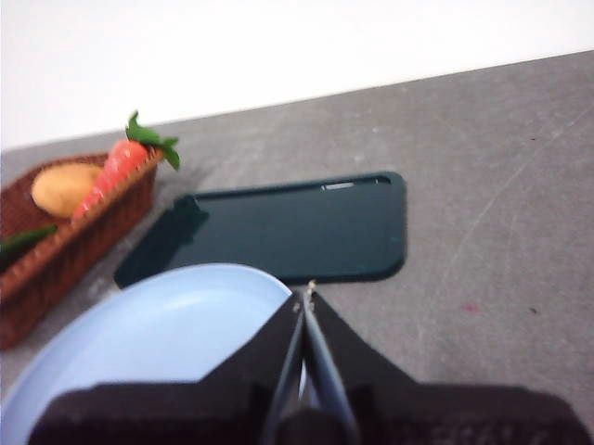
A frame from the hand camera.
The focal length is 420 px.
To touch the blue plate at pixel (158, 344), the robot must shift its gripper 0.110 m to the left, 0.127 m down and 0.155 m forward.
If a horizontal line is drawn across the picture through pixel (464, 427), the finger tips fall above it.
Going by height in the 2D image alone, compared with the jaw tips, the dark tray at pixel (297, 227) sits higher.
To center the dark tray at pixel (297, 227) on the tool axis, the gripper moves 0.007 m to the left and 0.078 m down.
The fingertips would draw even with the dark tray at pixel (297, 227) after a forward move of 0.265 m.
